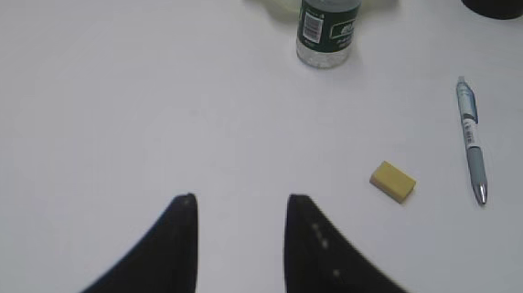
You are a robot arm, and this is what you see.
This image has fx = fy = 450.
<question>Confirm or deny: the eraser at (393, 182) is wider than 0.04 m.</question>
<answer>no</answer>
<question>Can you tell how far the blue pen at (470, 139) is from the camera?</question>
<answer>0.415 m</answer>
